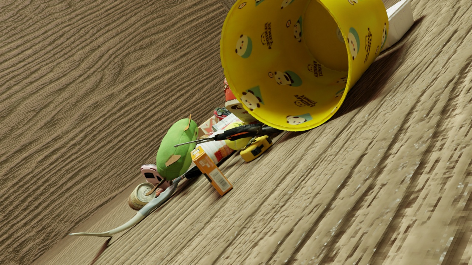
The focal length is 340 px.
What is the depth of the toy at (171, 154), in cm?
85.9
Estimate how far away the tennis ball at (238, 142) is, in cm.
76.7
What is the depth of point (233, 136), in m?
0.666
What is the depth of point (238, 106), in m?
0.699
